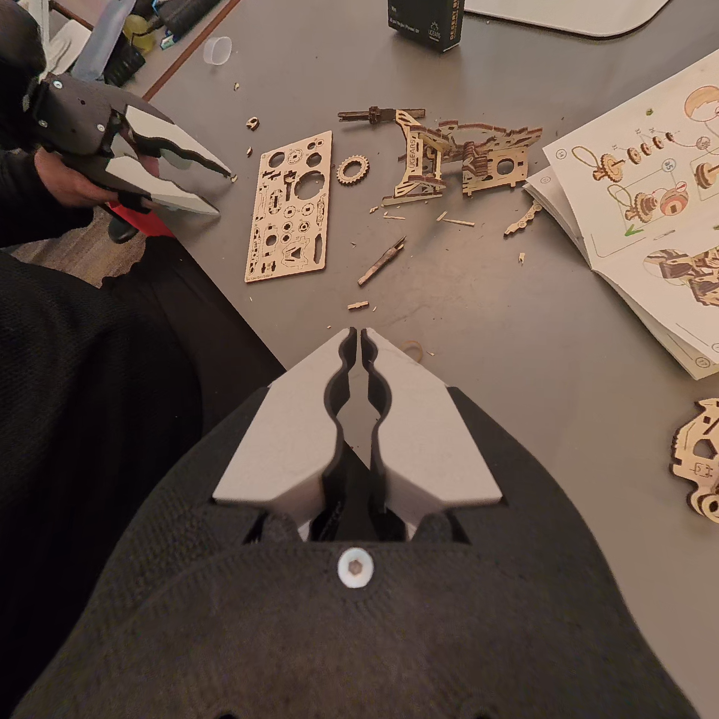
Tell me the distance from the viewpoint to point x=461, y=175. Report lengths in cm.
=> about 26.3 centimetres
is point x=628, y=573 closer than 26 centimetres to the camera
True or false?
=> true
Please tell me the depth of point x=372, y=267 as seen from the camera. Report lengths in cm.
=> about 26.1 centimetres
